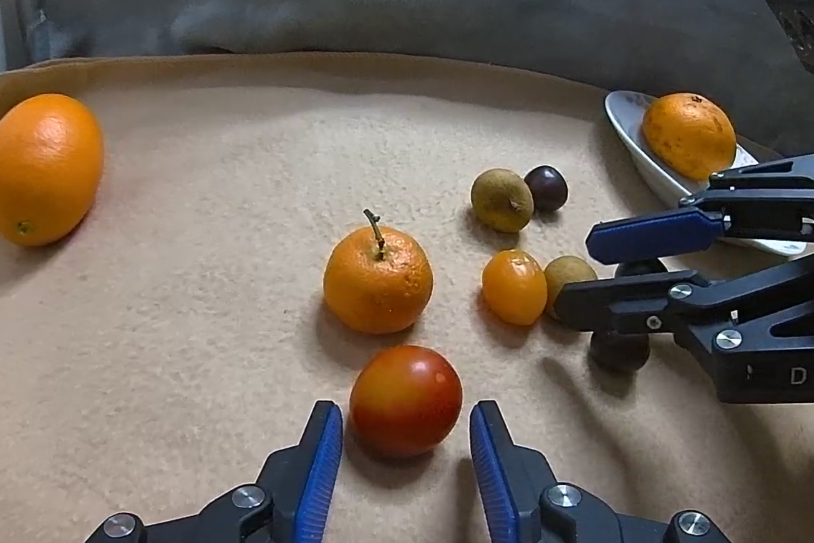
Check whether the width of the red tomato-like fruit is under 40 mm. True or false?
True.

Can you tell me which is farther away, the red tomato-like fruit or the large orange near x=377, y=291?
The large orange.

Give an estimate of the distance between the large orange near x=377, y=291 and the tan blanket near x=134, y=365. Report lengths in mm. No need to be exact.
86 mm.

